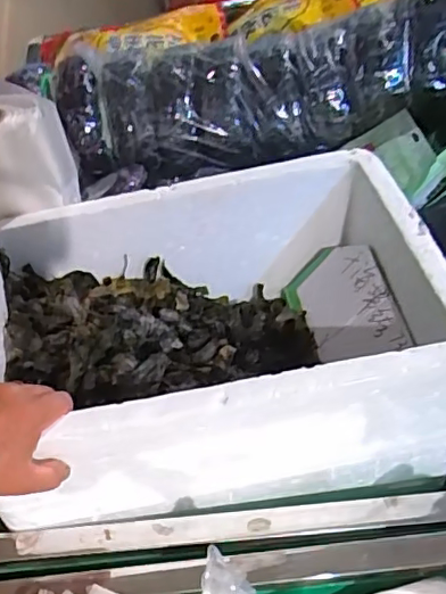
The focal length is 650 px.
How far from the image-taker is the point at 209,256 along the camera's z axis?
2.632 feet

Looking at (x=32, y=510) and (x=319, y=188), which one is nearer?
(x=32, y=510)

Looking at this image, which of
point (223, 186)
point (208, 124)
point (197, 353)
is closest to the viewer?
point (197, 353)

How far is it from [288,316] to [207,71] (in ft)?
1.332

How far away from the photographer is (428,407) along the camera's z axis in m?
0.585

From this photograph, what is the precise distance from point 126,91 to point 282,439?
25.78 inches

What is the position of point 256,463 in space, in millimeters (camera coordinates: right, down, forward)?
(30, 153, 586)

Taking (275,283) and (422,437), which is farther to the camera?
(275,283)

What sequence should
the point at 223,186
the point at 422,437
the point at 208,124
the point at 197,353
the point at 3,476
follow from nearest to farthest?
the point at 3,476 < the point at 422,437 < the point at 197,353 < the point at 223,186 < the point at 208,124

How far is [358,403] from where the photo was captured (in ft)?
1.834

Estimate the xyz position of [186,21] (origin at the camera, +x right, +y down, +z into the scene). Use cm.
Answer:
(-8.3, -54.2, 142.6)

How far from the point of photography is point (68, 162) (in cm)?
78.9

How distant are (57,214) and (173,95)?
377 mm

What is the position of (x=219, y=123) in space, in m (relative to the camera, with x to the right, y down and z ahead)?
(-0.011, -0.252, 1.039)

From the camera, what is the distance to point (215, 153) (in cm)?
105.4

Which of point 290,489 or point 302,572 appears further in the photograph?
point 290,489

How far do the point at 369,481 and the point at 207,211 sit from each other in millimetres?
343

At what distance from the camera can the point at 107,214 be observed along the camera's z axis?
2.429 feet

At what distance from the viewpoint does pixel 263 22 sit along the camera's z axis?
132.4 centimetres

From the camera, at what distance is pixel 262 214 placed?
78.4 cm

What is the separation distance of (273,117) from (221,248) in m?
0.322

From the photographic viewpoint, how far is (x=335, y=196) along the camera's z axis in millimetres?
787

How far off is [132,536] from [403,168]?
0.583m
